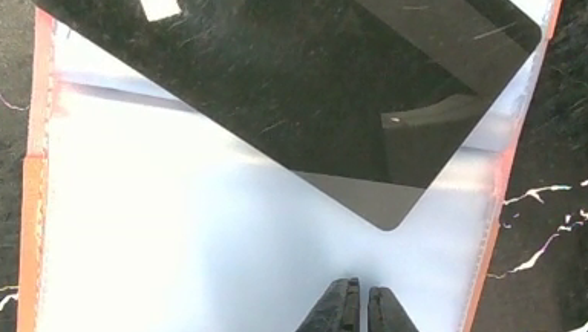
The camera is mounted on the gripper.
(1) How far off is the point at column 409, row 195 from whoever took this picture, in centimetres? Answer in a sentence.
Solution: The point at column 409, row 195 is at a depth of 14.6 centimetres.
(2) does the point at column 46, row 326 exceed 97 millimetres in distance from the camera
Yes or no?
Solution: Yes
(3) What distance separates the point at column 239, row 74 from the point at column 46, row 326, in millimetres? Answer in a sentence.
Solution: The 3D distance between the point at column 239, row 74 and the point at column 46, row 326 comes to 74 millimetres.
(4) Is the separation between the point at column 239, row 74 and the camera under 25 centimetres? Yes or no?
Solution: Yes
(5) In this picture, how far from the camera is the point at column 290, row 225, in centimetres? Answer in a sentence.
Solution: From where the picture was taken, the point at column 290, row 225 is about 15.0 centimetres away.
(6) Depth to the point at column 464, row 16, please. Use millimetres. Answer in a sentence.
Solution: From the lens, the point at column 464, row 16 is about 133 millimetres away.
